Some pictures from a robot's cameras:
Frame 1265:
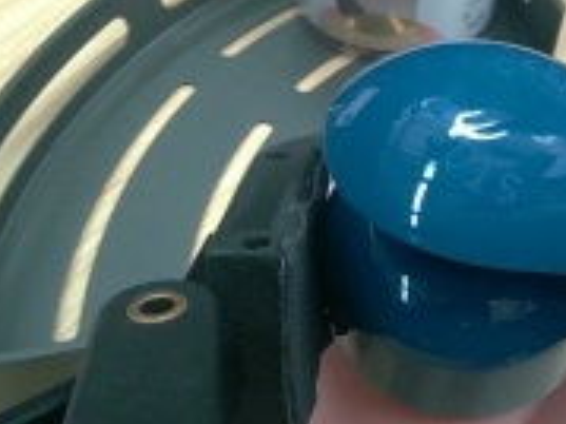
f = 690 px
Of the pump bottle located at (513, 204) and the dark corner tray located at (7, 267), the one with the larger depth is the dark corner tray.
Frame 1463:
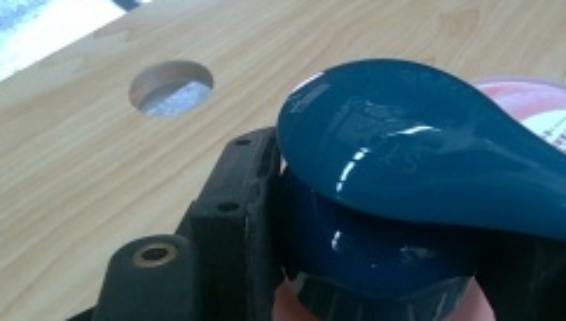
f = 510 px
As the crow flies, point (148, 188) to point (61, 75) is 11.4cm.
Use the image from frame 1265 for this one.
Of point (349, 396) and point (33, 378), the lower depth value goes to point (349, 396).
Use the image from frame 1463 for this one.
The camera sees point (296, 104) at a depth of 9.0cm.
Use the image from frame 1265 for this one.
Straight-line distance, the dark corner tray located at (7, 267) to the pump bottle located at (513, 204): 21.1cm.
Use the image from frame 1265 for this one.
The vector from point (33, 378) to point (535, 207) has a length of 15.7cm.
